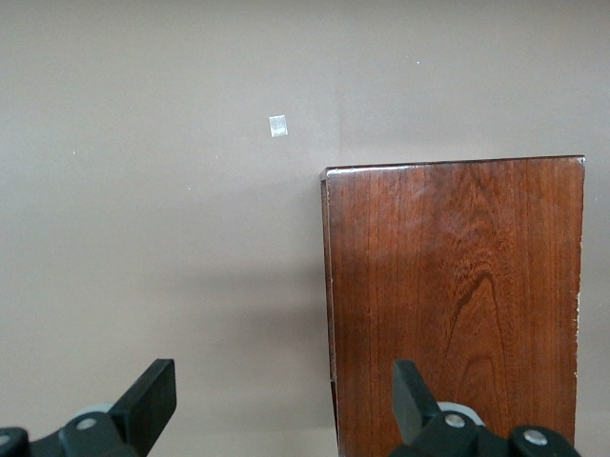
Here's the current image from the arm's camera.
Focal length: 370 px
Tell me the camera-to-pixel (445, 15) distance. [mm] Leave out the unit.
541

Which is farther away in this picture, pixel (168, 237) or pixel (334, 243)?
pixel (168, 237)

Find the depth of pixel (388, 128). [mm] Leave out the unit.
561

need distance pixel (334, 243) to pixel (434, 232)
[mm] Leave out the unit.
100

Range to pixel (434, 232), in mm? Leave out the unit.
368

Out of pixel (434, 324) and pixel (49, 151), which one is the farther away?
pixel (49, 151)

